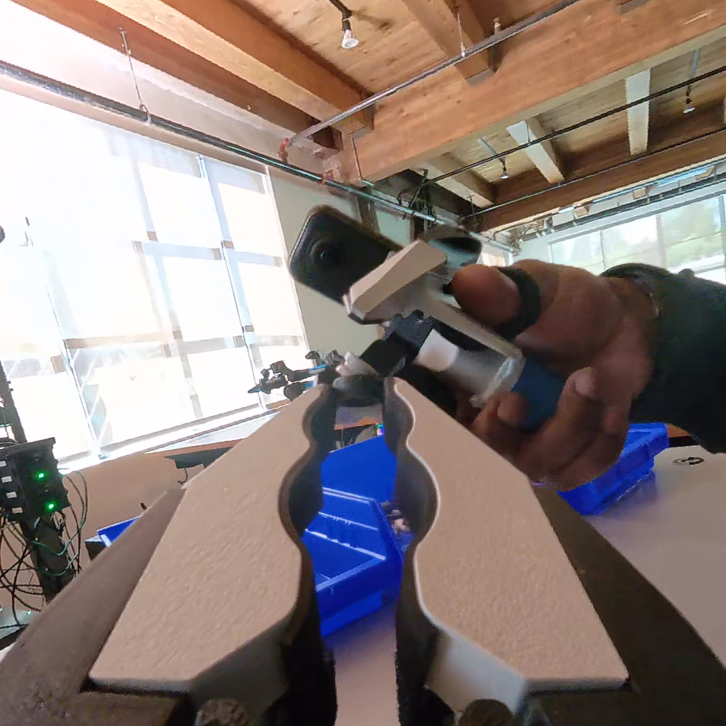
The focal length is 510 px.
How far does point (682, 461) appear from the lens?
0.688m

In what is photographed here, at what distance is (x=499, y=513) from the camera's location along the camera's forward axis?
8.6cm

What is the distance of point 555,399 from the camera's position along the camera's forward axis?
0.235 meters

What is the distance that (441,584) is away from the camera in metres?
0.072

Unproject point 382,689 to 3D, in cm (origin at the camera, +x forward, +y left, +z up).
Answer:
(33.4, -1.5, -23.4)

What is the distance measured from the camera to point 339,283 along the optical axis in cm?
30.8

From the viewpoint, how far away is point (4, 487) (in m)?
1.323

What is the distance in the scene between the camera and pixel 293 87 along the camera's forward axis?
440.3cm

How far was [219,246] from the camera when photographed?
13.887 ft

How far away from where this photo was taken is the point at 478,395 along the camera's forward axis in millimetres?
240

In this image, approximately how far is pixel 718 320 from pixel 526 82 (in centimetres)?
522.1

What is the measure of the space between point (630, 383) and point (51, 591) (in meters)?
1.822

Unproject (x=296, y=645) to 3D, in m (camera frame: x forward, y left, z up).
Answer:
(0.066, 0.009, -0.039)

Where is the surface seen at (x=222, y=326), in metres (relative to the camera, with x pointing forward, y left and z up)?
(4.085, 1.088, 0.241)
